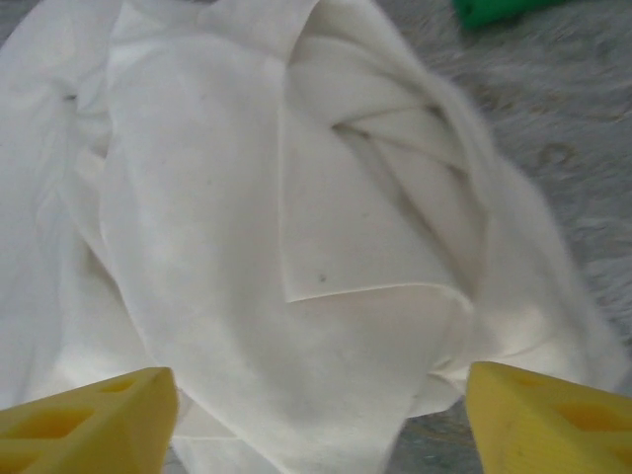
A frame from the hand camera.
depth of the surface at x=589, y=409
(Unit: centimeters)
It's about 7.1 centimeters away.

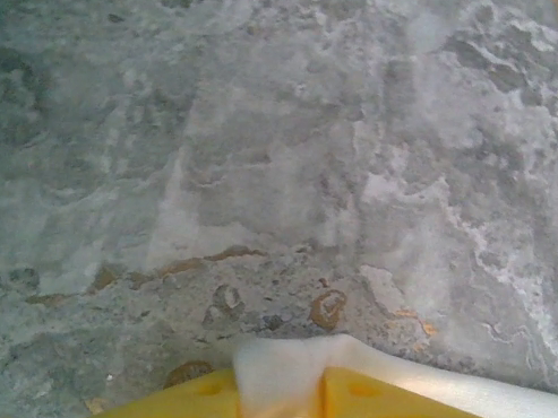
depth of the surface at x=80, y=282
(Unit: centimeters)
It's about 8.9 centimeters away.

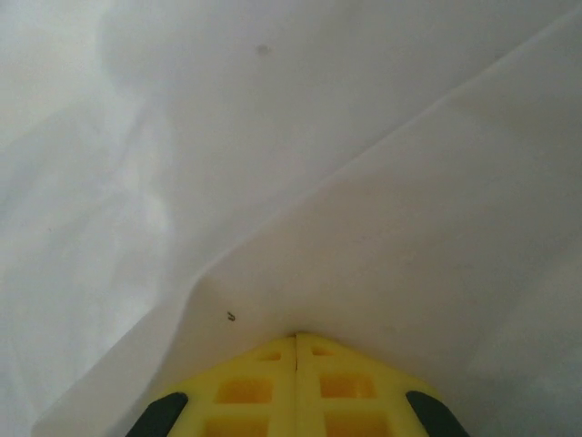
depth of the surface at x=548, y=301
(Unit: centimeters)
It's about 6.6 centimeters away.

